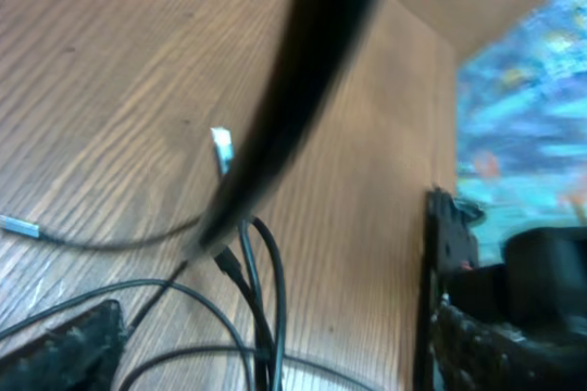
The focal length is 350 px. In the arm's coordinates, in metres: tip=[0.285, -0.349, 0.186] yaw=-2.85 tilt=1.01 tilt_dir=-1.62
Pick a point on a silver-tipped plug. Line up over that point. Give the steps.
Silver-tipped plug: at (7, 223)
Where the gripper would land: (151, 352)
Gap right in the picture ~ -0.108 m
Gap up in the picture ~ 0.075 m
Picture right, in the arm's axes = (cos(yaw), sin(yaw)) = (cos(-2.85), sin(-2.85)) = (-0.958, -0.287)
Picture up, in the arm's axes = (-sin(yaw), cos(yaw)) = (0.287, -0.958)
Move = gap right * picture right + gap up * picture up = -0.108 * (-0.958, -0.287) + 0.075 * (0.287, -0.958) = (0.125, -0.041) m
New position = tip + move = (0.285, -0.349) + (0.125, -0.041) = (0.410, -0.390) m
Distance to move = sqrt(0.125**2 + (-0.041)**2) = 0.132 m
Lined up before moving (within 0.02 m)? 0.132 >= 0.02, so no
